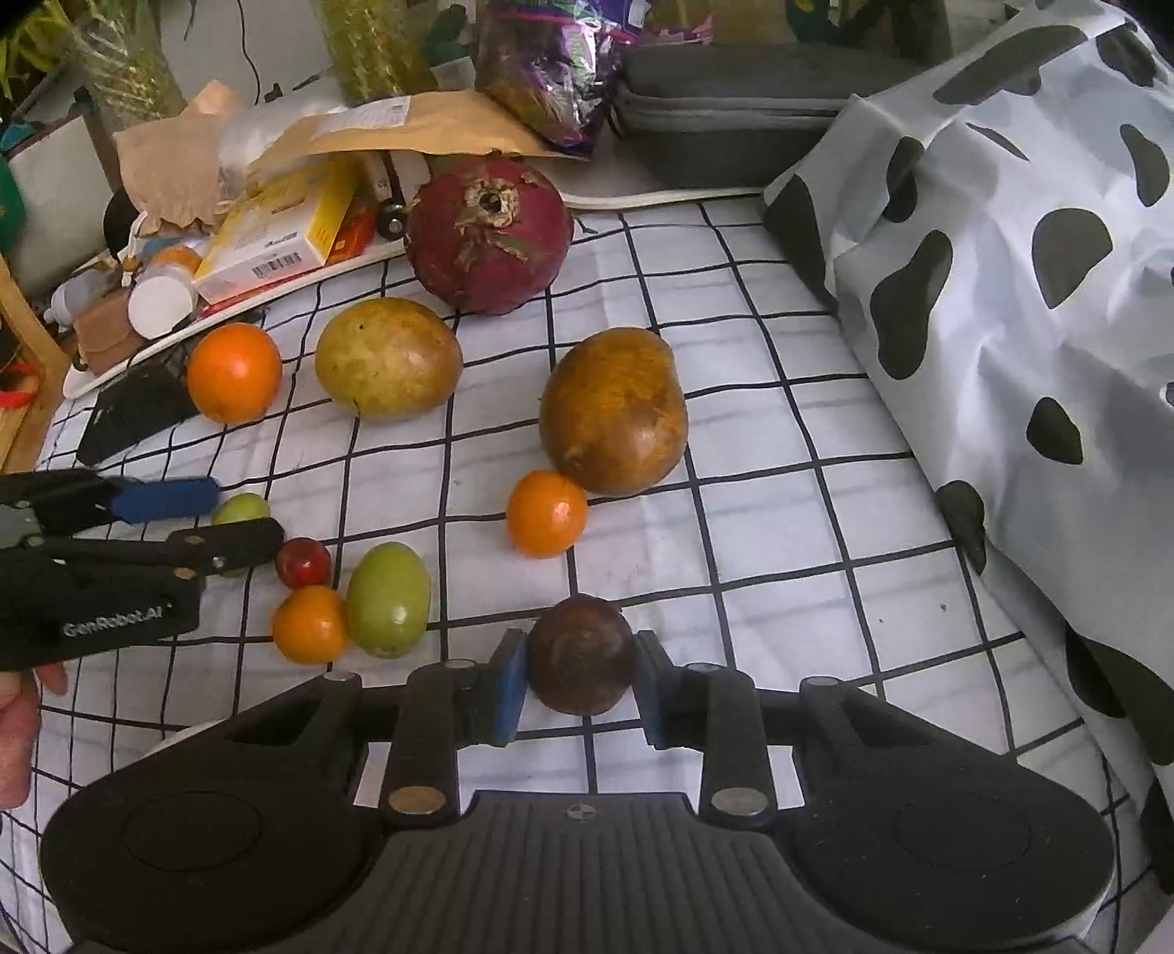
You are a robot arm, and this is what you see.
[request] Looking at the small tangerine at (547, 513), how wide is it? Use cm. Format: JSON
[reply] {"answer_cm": 2.7}
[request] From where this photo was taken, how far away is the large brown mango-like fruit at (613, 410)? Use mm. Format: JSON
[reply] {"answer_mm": 168}
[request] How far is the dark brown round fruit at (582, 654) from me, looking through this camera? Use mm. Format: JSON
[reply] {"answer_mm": 130}
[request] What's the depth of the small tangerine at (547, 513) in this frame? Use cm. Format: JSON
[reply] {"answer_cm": 17.5}
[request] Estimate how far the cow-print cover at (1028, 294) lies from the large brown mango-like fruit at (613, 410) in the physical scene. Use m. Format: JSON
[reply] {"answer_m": 0.170}
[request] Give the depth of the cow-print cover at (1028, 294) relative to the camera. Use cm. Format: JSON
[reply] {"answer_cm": 14.4}
